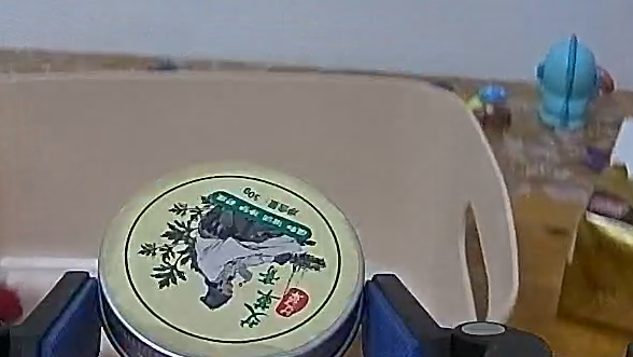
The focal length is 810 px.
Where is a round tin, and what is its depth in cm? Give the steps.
Location: (230, 272)
Edge pixels: (101, 287), (361, 287)
Apparent size = 361 − 101 = 260 px
Real size ≈ 4.4 cm
Depth = focal length × real size ÷ apparent size = 810 × 4.4 ÷ 260 = 13.7 cm
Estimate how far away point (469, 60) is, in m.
0.683
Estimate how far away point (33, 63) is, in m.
0.769
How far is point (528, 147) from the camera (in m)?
0.570
